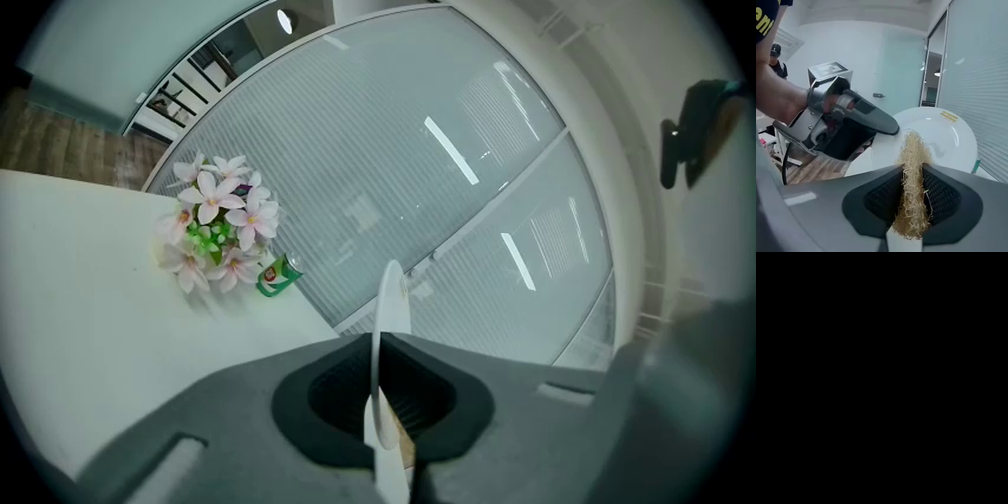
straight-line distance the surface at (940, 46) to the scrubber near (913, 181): 245 centimetres
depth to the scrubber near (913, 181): 10 centimetres
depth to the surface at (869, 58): 183 centimetres
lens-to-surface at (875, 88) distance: 198 centimetres
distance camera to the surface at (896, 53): 175 centimetres
